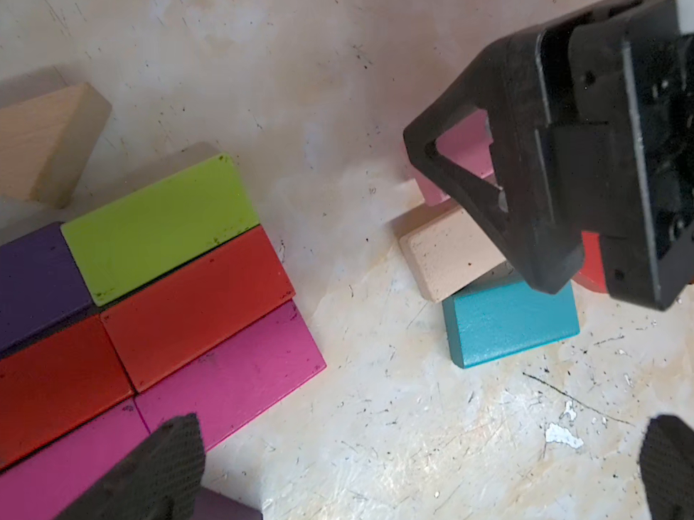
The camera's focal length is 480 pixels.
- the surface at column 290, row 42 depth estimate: 0.207 m
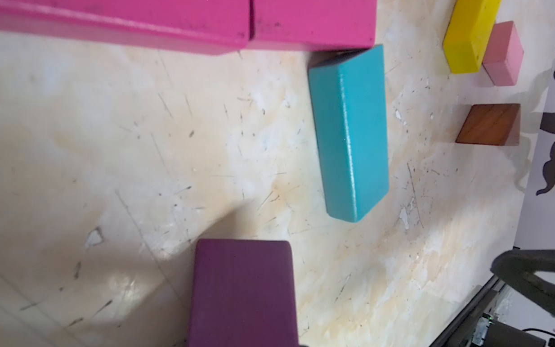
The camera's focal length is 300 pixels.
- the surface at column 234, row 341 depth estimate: 0.075 m
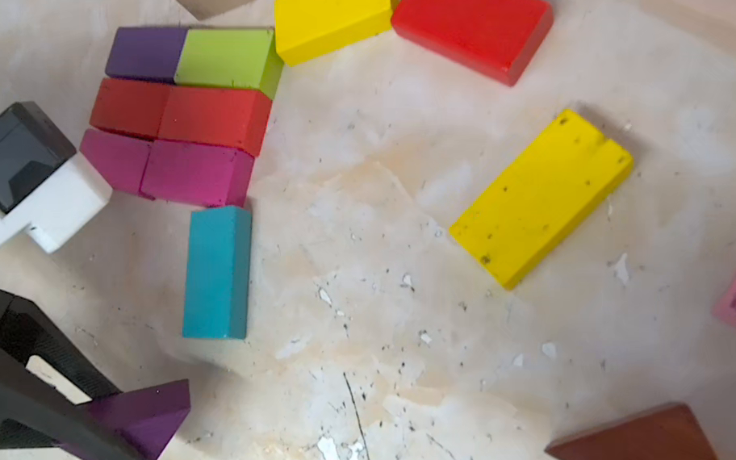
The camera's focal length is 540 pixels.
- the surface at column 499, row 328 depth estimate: 0.226 m
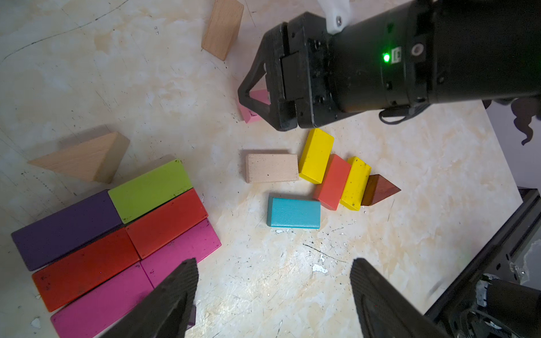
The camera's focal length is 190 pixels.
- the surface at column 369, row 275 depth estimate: 0.083 m
